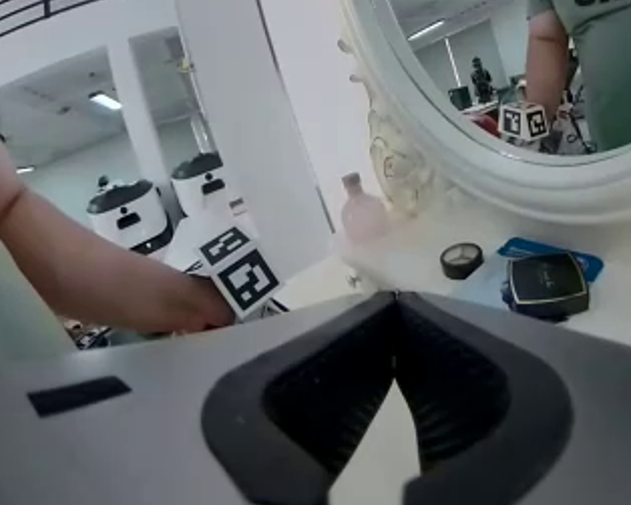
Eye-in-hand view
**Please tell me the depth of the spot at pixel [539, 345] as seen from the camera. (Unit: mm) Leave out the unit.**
67

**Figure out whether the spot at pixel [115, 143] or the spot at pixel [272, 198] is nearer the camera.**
spot at pixel [272, 198]

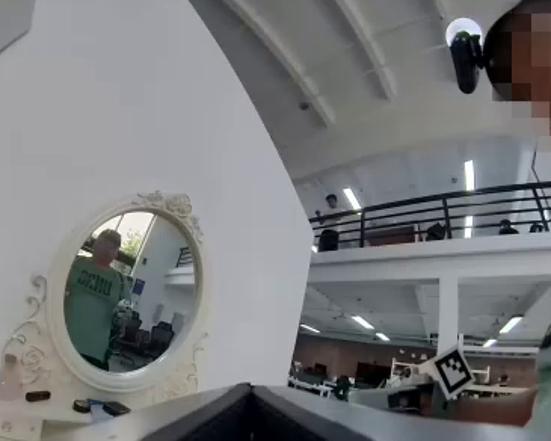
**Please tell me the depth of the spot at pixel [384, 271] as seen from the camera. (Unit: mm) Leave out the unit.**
3018

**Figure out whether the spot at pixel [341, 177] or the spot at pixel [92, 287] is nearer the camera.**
spot at pixel [92, 287]

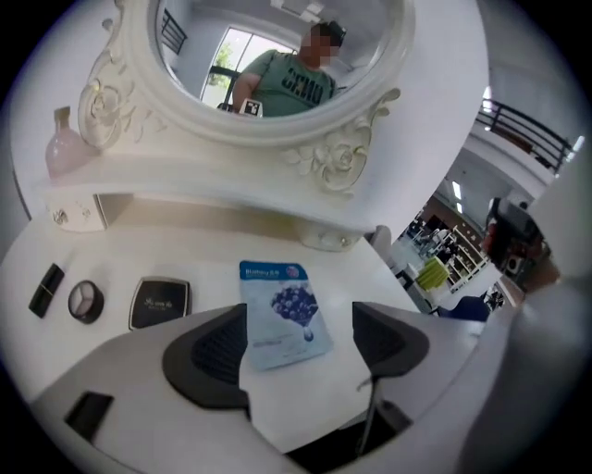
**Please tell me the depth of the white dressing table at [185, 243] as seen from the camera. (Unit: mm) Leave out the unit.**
192

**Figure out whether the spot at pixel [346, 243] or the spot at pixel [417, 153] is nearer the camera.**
spot at pixel [346, 243]

